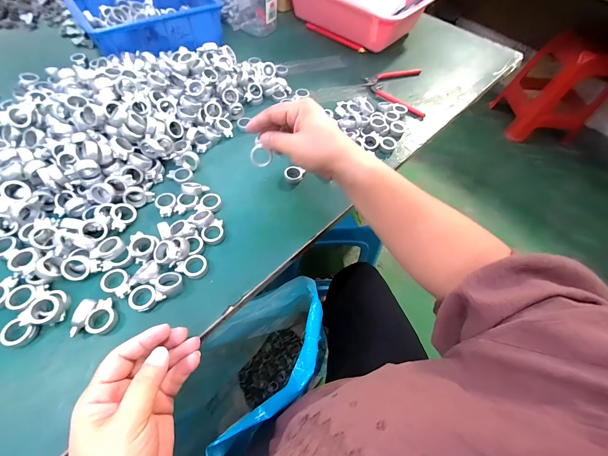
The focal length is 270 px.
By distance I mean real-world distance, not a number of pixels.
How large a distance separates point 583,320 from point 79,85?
0.589 metres

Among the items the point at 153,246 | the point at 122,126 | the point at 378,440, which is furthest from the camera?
the point at 122,126

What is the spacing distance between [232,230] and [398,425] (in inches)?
10.15

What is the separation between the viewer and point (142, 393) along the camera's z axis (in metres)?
0.195

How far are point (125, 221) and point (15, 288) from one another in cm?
11.7

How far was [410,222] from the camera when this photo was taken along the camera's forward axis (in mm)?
270

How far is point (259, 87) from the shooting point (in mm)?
463

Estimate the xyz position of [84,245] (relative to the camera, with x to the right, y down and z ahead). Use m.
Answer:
(-0.241, 0.020, 0.294)

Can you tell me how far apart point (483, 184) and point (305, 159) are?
5.108ft

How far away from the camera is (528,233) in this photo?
4.797ft

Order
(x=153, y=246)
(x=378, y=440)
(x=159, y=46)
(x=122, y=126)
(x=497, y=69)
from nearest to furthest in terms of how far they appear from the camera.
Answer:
(x=378, y=440) < (x=153, y=246) < (x=122, y=126) < (x=159, y=46) < (x=497, y=69)

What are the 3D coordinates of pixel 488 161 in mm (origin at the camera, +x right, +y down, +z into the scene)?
(1071, -388, 1556)

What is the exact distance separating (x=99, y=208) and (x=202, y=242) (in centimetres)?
13.0

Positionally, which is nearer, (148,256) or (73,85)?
(148,256)

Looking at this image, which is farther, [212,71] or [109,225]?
[212,71]

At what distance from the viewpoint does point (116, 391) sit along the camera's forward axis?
0.678 feet

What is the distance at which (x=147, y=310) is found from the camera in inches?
10.83

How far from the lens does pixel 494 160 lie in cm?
149.1

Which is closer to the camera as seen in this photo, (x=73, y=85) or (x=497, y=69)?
(x=73, y=85)

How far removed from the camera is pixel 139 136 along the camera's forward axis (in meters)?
0.352

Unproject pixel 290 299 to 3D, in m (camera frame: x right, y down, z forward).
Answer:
(-0.022, 0.111, 0.413)

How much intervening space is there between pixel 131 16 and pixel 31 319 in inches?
19.93

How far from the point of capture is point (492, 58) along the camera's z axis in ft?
1.873
